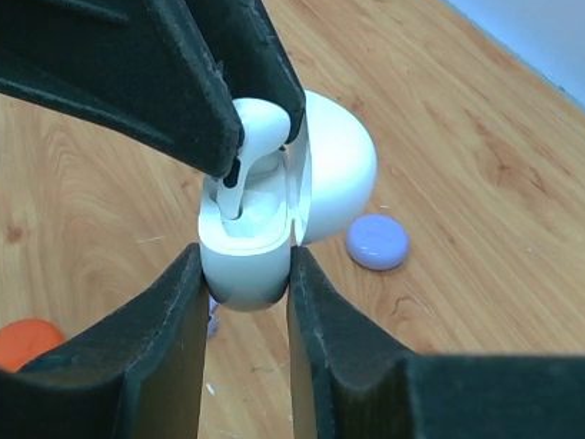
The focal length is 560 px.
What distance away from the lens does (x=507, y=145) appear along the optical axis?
1.858 ft

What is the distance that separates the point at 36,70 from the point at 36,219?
346 millimetres

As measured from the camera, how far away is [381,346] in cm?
8.3

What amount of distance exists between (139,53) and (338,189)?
49 millimetres

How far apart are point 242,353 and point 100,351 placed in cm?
31.2

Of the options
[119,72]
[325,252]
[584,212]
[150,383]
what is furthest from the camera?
[584,212]

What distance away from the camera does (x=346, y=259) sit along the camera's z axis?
44.7 cm

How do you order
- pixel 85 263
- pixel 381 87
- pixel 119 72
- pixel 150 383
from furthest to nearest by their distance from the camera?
pixel 381 87 > pixel 85 263 > pixel 119 72 > pixel 150 383

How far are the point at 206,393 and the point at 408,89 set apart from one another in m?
0.405

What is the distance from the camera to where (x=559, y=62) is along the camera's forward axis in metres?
0.670

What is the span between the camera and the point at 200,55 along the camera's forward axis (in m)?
0.108

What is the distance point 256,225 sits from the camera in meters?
0.120

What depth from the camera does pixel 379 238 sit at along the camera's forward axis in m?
0.439

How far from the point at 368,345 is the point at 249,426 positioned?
0.955 feet

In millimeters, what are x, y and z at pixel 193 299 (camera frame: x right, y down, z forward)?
(-20, 16, 114)

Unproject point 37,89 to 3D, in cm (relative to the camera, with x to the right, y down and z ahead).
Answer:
(-5.8, -2.9, 12.2)

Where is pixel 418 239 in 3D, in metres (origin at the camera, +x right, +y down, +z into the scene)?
(0.105, 0.016, 0.470)

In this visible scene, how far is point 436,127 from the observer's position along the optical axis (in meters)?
0.574

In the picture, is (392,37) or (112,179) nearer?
(112,179)

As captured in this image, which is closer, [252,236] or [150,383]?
[150,383]

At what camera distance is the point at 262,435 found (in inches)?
13.70

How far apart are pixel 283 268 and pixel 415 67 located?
0.576 metres

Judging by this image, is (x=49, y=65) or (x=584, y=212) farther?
(x=584, y=212)
